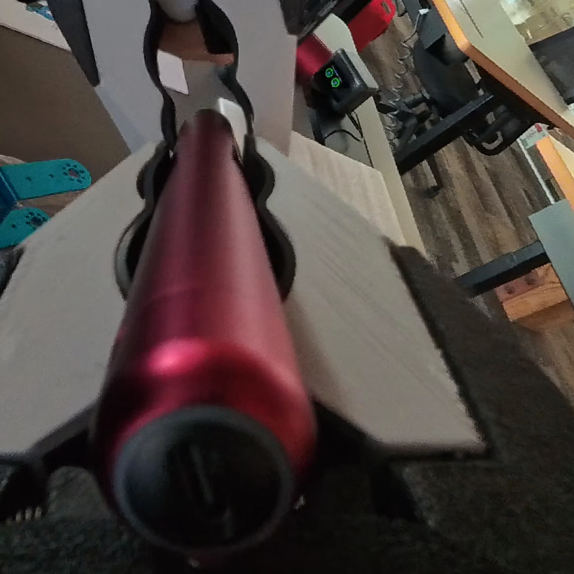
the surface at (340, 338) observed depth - 8 cm.
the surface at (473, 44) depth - 156 cm.
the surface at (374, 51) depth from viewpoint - 324 cm.
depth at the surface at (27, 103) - 38 cm.
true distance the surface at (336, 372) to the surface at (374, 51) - 355 cm.
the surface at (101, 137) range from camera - 42 cm.
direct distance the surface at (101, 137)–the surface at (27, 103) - 7 cm.
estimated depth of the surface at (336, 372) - 8 cm.
